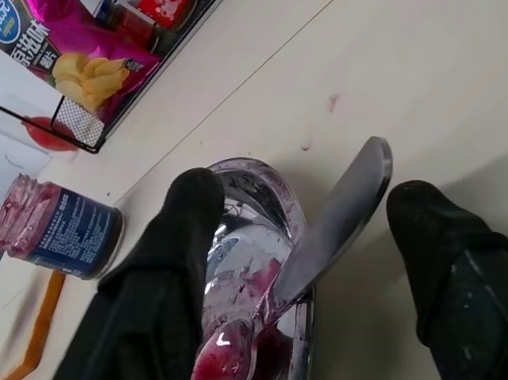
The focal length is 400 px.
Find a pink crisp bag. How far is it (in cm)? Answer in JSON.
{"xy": [31, 18], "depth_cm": 41.8}
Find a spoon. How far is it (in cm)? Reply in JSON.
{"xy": [225, 363], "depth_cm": 13.9}
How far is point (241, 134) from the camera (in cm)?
22.3
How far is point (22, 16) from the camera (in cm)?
42.0
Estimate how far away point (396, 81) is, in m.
0.143
